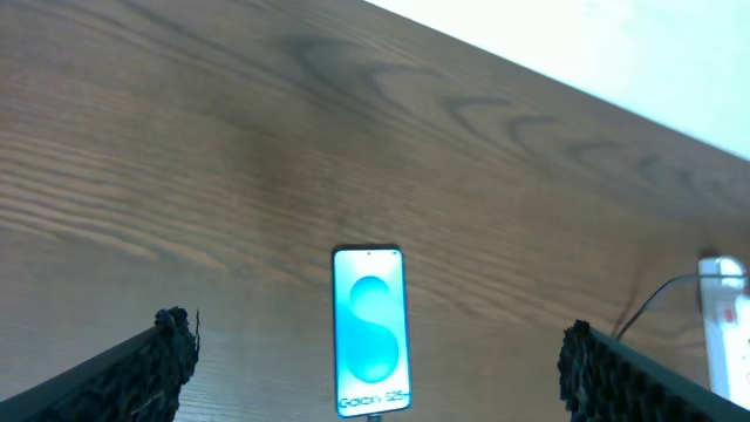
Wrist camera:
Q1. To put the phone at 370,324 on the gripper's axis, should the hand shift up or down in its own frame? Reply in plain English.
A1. Shift down.

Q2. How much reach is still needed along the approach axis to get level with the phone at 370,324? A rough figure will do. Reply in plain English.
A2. 22 centimeters forward.

